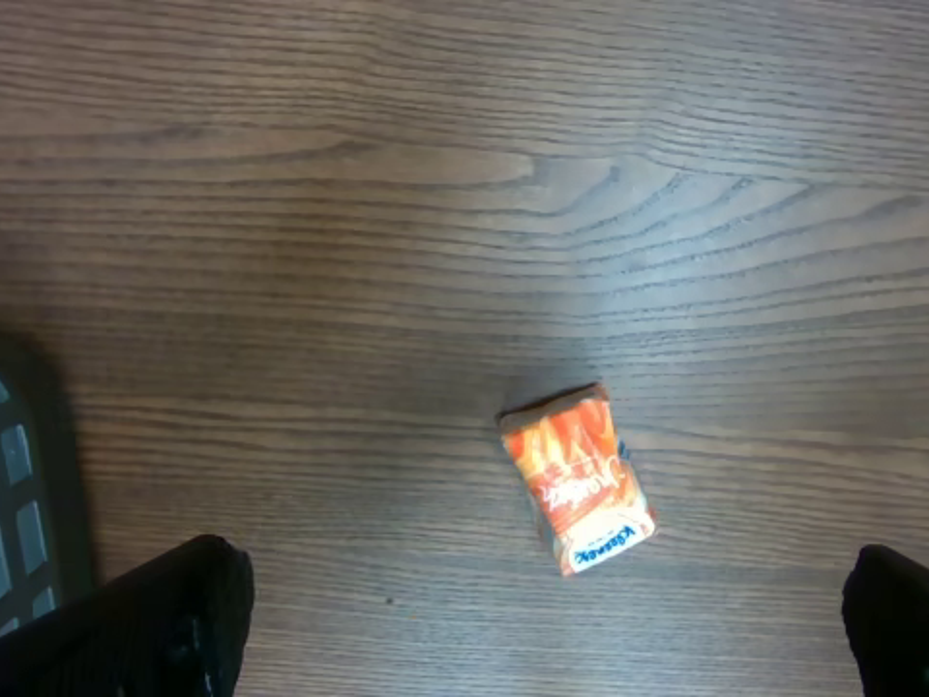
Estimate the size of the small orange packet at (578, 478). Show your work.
True size: about 7.5 cm
Opposite edges: (549, 400), (607, 556)
Size in pixels = sqrt((607 - 549)^2 + (556 - 400)^2) = 166 px
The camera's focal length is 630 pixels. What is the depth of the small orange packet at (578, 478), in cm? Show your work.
Depth = focal length * true size / size in pixels = 630 * 7.5 / 166 = 28.5 cm
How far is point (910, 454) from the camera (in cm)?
32.1
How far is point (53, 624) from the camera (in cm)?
6.5
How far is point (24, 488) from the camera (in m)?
0.251
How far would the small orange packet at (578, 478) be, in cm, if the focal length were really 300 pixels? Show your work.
Depth = focal length * true size / size in pixels = 300 * 7.5 / 166 = 13.6 cm
